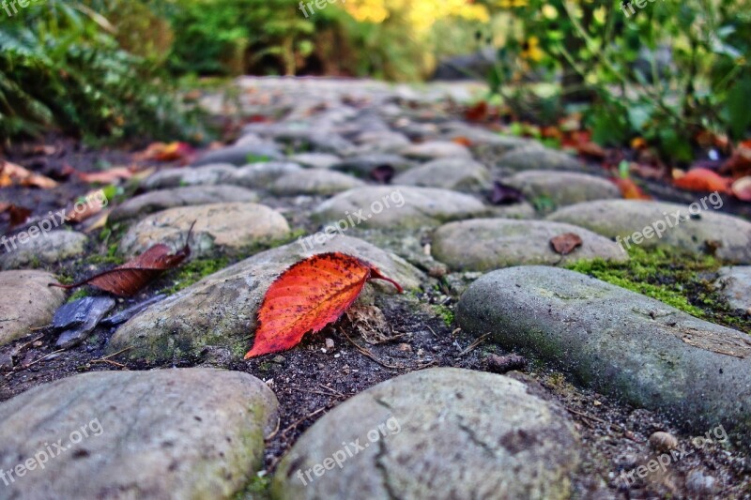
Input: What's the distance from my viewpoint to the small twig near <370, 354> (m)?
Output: It's roughly 0.410 meters from the lens.
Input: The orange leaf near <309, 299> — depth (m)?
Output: Close to 0.408 meters.
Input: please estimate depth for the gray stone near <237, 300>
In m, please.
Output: I'd say 0.425 meters.
